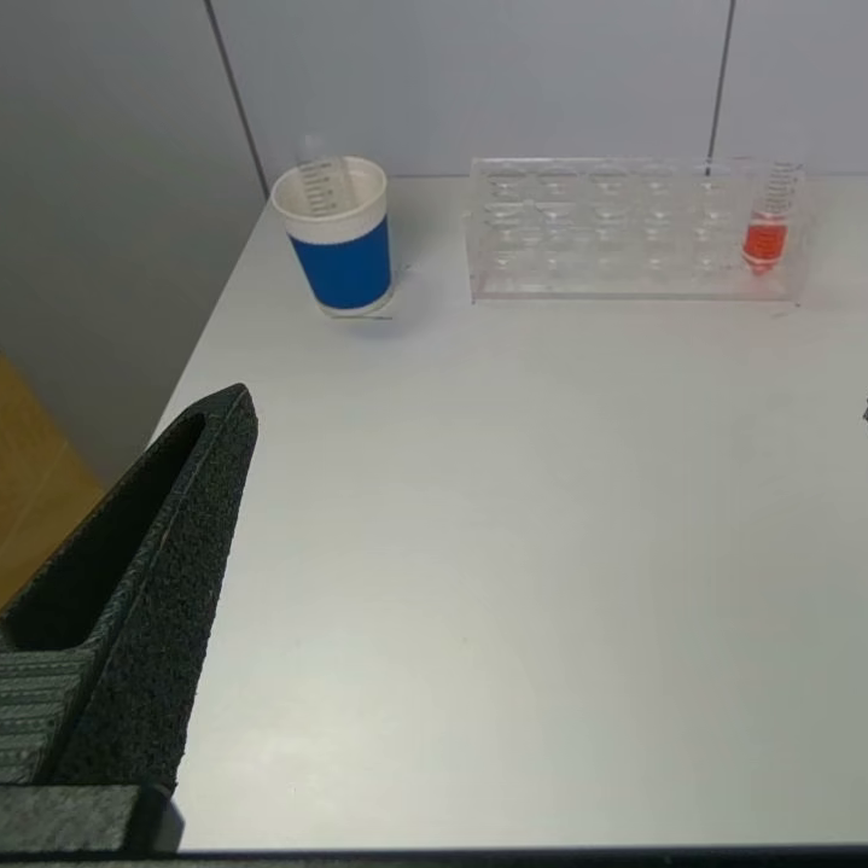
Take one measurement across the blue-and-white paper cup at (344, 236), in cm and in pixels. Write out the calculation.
Real span ~ 6.7 cm
Opposite edges: (289, 239), (387, 234)
Span in the image = sqrt((387 - 289)**2 + (239 - 234)**2) = 98 px
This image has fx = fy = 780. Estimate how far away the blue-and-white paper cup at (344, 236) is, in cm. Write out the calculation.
Distance = focal length * real span / span in the image = 780 * 6.7 / 98 = 53.3 cm
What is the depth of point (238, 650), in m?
0.406
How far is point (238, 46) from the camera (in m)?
0.639
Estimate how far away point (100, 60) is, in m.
0.670
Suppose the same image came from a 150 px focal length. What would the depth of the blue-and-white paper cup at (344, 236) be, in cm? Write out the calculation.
Distance = focal length * real span / span in the image = 150 * 6.7 / 98 = 10.3 cm
